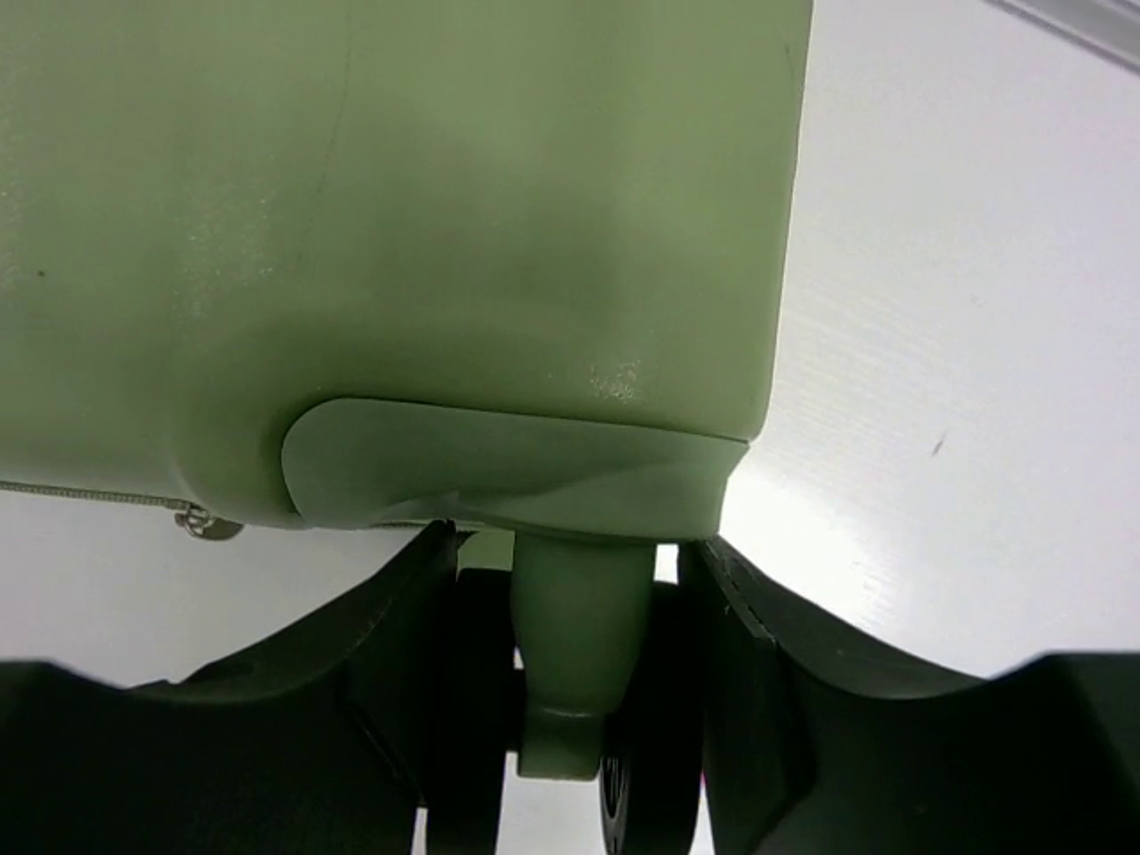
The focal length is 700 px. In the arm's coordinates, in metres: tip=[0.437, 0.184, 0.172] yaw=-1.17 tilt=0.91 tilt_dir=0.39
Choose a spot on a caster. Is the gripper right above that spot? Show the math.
Caster: at (574, 659)
Where the gripper would land: (569, 538)
Error right in the image ≈ 0.000 m
Error up in the image ≈ -0.017 m
Image right, in the arm's axes = (cos(yaw), sin(yaw)) = (cos(-1.17), sin(-1.17)) = (0.390, -0.921)
Image up, in the arm's axes = (-sin(yaw), cos(yaw)) = (0.921, 0.390)
Move = error right · image right + error up · image up = 0.000 · (0.390, -0.921) + (-0.017) · (0.921, 0.390) = (-0.016, -0.007) m
Target = tip + move = (0.437, 0.184) + (-0.016, -0.007) = (0.421, 0.177) m
Distance to move = √((-0.016)² + (-0.007)²) = 0.017 m
Lined up (within 0.02 m)? 0.017 < 0.02, so yes
